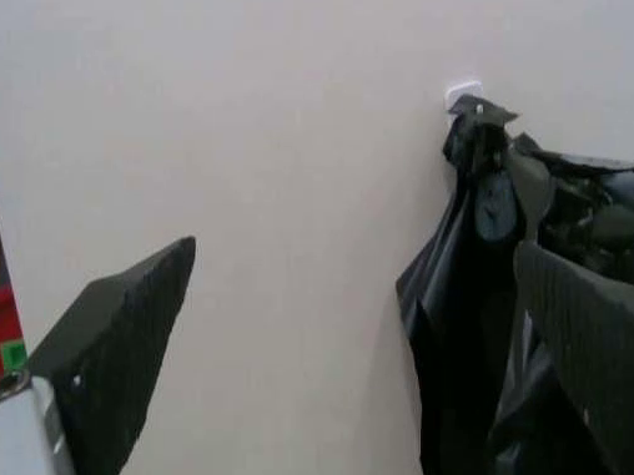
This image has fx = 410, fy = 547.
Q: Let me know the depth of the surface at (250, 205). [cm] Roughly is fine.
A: ~54 cm
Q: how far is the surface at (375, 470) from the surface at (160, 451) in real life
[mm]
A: ~296 mm
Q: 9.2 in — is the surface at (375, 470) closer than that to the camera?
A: nope
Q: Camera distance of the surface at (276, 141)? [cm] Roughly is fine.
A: ~53 cm
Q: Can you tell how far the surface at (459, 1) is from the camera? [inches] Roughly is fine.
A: ~21 in
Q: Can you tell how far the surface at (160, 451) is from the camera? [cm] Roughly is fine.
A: ~55 cm
